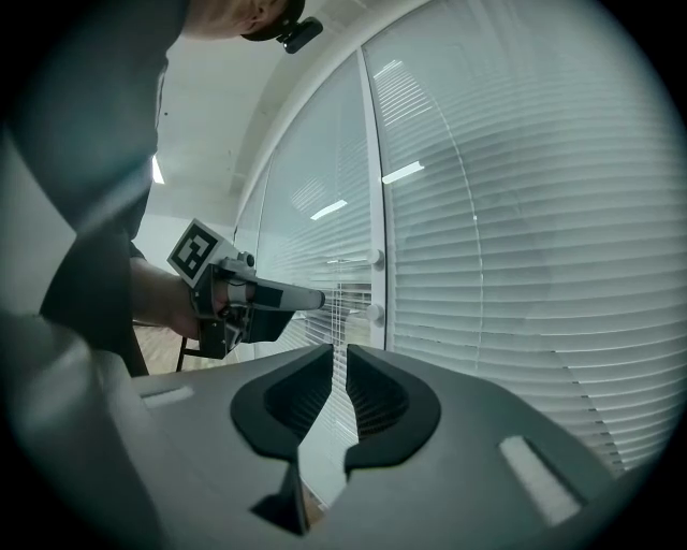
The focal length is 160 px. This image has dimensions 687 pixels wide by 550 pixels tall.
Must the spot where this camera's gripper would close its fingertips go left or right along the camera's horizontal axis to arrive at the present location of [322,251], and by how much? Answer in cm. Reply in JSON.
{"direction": "left", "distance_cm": 6.0}

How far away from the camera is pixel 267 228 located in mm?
866

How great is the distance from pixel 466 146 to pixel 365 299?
0.344m

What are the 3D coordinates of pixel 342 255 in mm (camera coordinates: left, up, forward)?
(8, 35, 392)

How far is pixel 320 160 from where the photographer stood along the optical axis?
0.520 metres

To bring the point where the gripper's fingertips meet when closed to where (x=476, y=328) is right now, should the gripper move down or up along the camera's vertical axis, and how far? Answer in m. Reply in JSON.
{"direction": "down", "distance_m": 0.031}

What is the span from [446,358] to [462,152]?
1.119ft

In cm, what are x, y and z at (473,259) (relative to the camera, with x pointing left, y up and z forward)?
(-18.3, 1.4, 19.6)

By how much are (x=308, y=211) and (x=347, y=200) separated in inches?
7.66

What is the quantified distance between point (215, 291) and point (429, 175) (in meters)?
0.363

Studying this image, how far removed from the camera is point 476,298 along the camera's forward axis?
19.1cm

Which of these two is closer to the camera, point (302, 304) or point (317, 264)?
point (302, 304)

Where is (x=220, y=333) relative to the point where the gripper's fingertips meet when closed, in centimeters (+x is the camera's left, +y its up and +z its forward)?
(14.0, -2.2, 4.8)

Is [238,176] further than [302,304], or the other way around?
[238,176]

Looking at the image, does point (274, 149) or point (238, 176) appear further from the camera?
point (238, 176)

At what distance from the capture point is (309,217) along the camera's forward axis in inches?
20.78

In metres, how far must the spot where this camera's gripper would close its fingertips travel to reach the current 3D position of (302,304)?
0.087

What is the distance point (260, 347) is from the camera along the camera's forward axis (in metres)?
0.803

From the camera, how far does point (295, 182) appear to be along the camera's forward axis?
65.0 cm

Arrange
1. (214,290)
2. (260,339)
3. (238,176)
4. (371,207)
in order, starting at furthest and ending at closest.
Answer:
(238,176), (371,207), (260,339), (214,290)

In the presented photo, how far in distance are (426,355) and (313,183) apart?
23.34 inches

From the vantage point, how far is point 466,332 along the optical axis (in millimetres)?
196

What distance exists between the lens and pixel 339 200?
0.419 m

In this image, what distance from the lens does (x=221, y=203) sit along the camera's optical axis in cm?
244.6

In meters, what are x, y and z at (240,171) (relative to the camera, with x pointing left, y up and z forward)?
(1.660, 1.549, 2.058)

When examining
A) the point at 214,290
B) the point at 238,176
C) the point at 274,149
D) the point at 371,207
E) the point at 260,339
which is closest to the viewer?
the point at 214,290

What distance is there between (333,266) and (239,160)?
2658 mm
